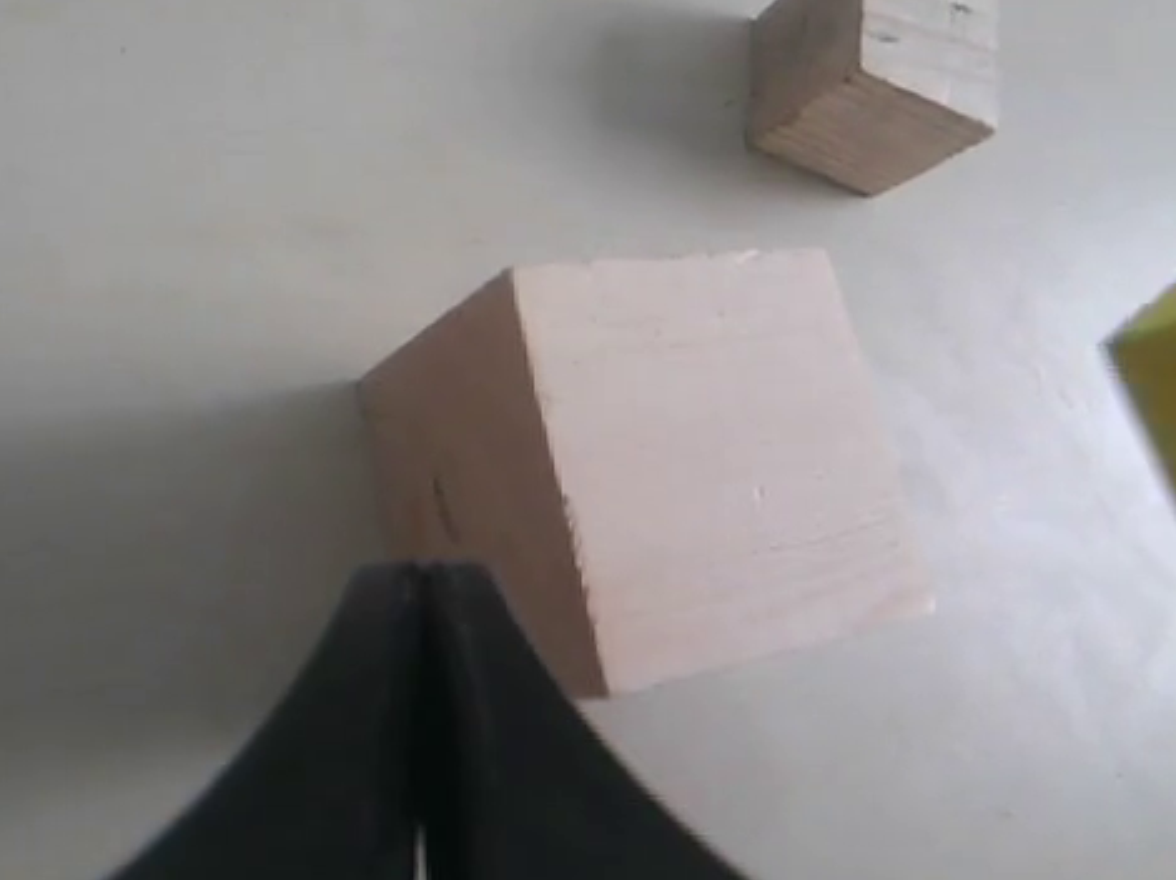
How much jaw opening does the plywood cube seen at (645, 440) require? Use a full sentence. The true width of the plywood cube seen at (645, 440) is 7.7 cm.
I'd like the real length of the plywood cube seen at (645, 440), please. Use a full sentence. Based on the photo, the length of the plywood cube seen at (645, 440) is estimated at 10.9 cm.
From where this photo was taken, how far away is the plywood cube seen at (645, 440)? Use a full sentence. In this image, the depth of the plywood cube seen at (645, 440) is roughly 23.0 cm.
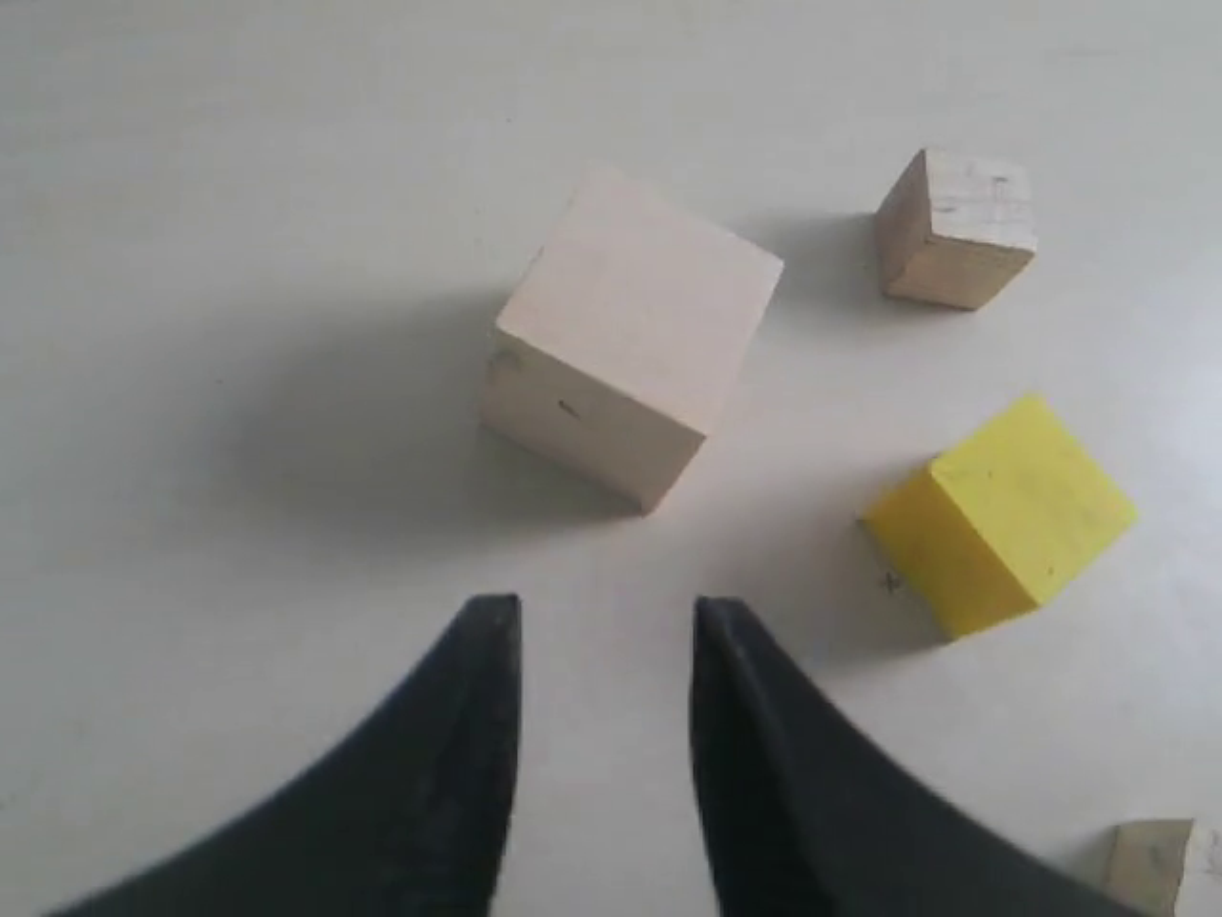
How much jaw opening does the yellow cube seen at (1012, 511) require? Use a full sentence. The true width of the yellow cube seen at (1012, 511) is 8.2 cm.
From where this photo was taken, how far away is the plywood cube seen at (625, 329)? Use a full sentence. In this image, the depth of the plywood cube seen at (625, 329) is roughly 31.7 cm.
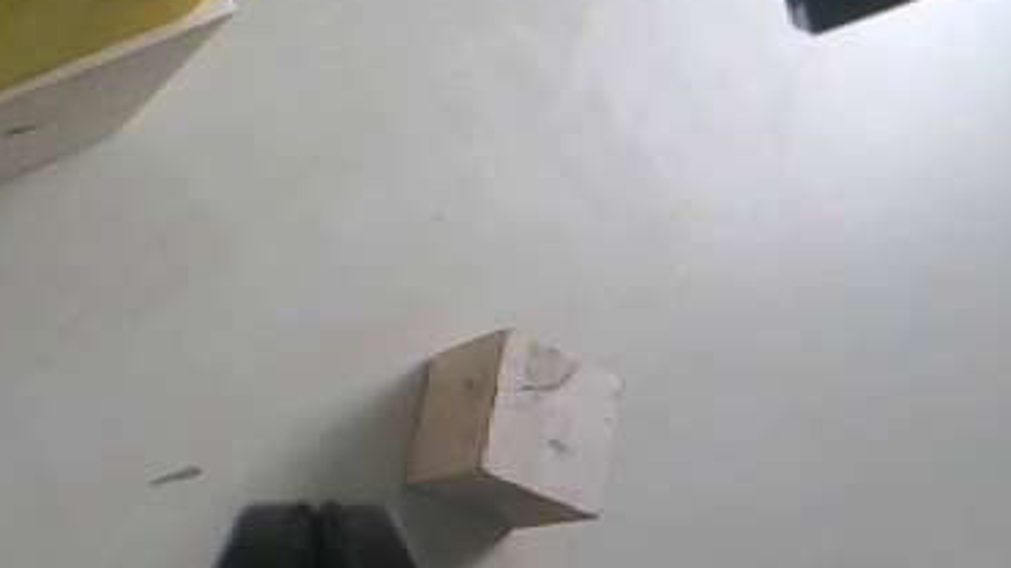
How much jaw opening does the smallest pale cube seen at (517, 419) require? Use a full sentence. The true width of the smallest pale cube seen at (517, 419) is 5.3 cm.
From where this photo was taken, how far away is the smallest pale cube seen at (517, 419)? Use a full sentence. In this image, the depth of the smallest pale cube seen at (517, 419) is roughly 35.0 cm.
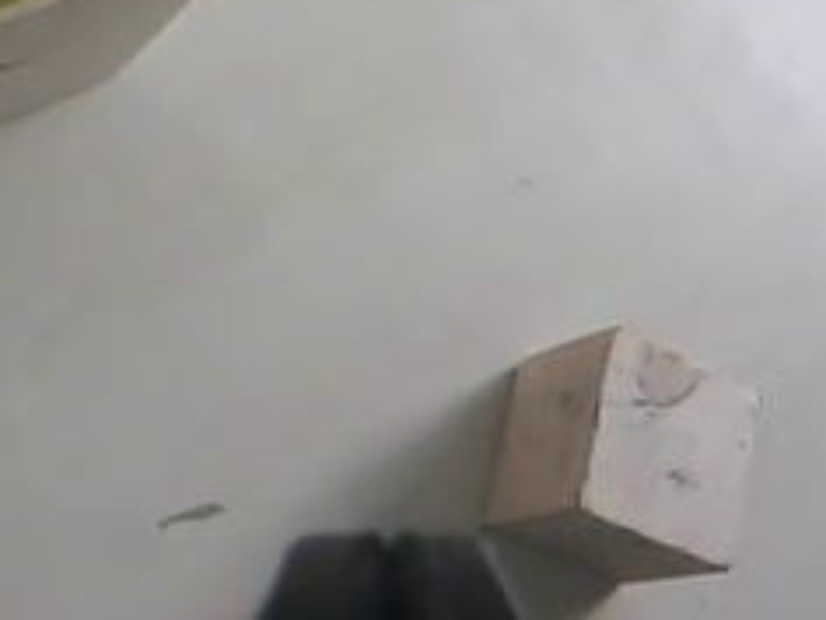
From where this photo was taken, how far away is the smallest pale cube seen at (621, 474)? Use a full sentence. In this image, the depth of the smallest pale cube seen at (621, 474) is roughly 34.9 cm.
